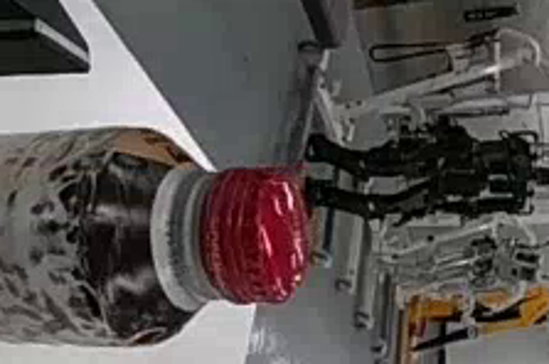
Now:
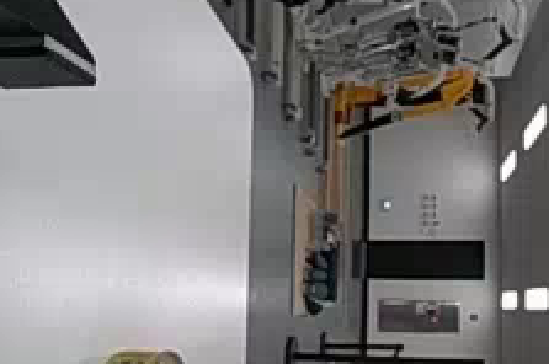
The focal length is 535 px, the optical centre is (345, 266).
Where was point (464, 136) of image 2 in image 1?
[546, 356]
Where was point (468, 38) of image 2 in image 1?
[548, 256]
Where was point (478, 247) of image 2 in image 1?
out of view
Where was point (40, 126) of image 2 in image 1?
out of view
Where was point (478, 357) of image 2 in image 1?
out of view
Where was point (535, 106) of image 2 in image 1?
out of view
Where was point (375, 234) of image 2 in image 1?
out of view
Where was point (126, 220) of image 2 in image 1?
out of view
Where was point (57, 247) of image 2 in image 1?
out of view
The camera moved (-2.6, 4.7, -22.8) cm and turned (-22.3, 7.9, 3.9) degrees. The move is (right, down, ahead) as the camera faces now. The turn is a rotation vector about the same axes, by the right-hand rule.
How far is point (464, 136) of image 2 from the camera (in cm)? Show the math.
Same point in image 1: (546, 356)
Lens distortion: small
Corrected for the turn = (546, 356) rotated by (22.3, -7.9, -3.9) degrees = (466, 134)
Shift in x = 466 - 464 = 2 px, too small to triangulate
Estimated depth: about 1007.3 cm
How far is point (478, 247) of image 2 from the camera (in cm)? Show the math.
Same point in image 1: out of view, so can't triangulate
Estimated depth: about 999.4 cm
